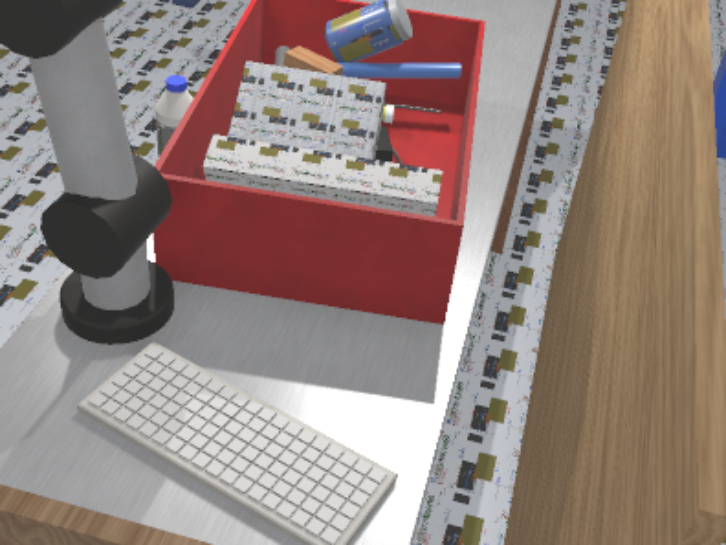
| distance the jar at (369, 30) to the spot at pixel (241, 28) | 21 cm |
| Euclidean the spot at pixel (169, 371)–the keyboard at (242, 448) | 15 cm |
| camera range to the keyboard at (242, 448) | 106 cm |
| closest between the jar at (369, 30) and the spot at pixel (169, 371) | The spot at pixel (169, 371) |
